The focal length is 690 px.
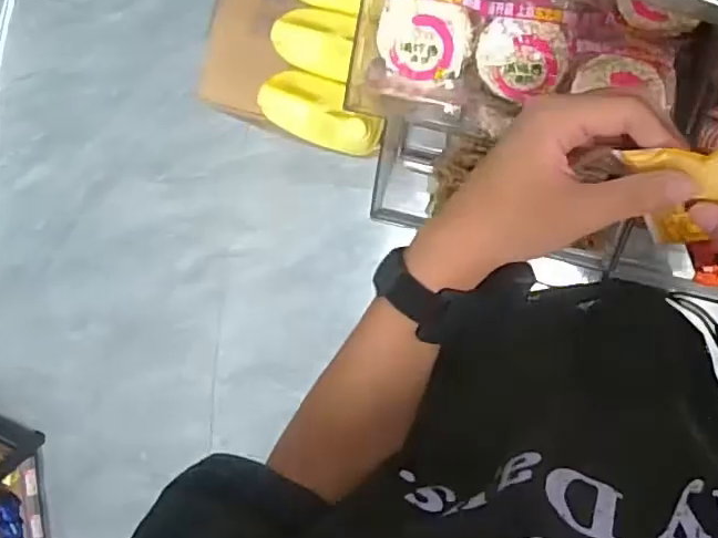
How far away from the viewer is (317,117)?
768mm

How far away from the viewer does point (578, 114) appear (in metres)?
0.324

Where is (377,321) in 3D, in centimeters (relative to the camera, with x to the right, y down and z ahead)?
(1.0, 2.9, 38.4)

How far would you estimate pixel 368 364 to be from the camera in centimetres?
37.8

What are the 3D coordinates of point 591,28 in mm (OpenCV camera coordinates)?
(192, -208, 535)

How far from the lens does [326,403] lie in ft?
1.262

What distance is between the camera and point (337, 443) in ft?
1.238

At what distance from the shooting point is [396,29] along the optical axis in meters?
0.547

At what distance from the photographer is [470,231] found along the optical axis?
360 mm

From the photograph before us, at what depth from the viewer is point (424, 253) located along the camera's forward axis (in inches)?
14.55

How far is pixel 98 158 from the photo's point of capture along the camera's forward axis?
61.64 inches

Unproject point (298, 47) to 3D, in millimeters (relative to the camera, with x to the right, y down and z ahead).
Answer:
(-79, -250, 761)
